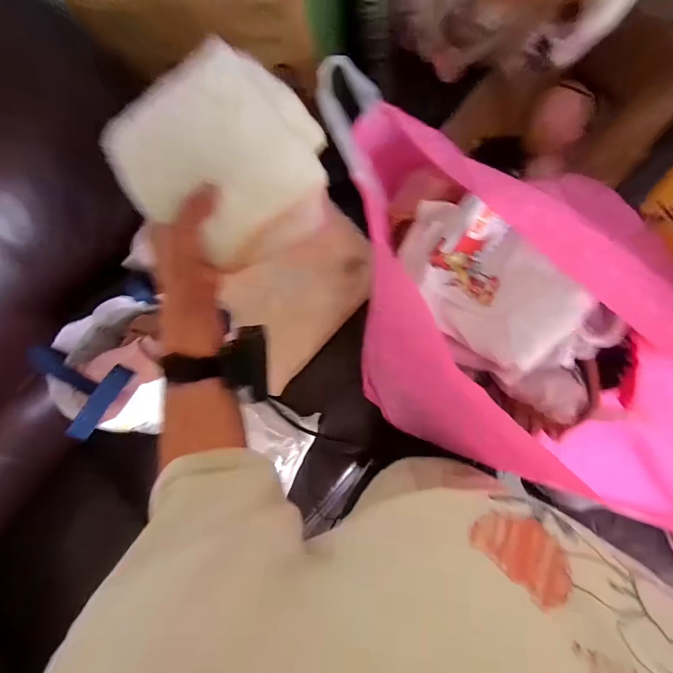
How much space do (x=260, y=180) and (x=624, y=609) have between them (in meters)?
0.412

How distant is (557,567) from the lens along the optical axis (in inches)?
7.27

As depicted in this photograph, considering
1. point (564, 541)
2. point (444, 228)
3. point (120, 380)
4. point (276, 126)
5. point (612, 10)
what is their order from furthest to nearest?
point (612, 10), point (120, 380), point (444, 228), point (276, 126), point (564, 541)

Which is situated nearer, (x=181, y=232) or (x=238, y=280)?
(x=181, y=232)

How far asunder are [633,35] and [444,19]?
0.437 meters

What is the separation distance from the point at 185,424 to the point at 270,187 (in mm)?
250

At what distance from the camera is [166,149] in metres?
0.299

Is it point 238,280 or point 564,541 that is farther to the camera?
point 238,280

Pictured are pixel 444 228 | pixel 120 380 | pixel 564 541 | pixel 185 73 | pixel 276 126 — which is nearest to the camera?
pixel 564 541

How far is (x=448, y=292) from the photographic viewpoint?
40.4 cm

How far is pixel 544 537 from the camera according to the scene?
0.197 meters

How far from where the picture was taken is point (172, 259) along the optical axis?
322 mm

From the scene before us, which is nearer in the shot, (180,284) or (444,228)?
(180,284)

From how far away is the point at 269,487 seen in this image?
0.943ft

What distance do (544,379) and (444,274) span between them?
0.522 ft

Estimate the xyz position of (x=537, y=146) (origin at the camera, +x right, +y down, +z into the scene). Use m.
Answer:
(0.436, -0.412, 0.785)

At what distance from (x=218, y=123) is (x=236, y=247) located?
0.110 metres

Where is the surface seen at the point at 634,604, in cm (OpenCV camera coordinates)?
(14.8, 13.3, 18.0)

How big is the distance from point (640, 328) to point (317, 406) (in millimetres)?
522

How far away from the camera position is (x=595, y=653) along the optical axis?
0.158 m

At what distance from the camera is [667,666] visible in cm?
16.2

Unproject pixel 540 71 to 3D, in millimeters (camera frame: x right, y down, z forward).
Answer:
(395, -512, 700)

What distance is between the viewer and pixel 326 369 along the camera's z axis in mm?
706
